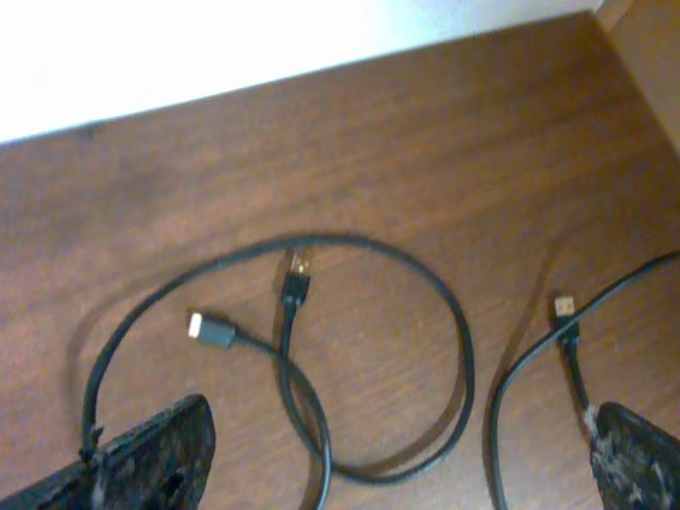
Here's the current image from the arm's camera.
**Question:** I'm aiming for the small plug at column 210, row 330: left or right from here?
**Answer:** left

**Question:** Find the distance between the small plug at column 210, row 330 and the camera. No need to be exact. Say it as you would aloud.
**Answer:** two hundred seventy-two millimetres

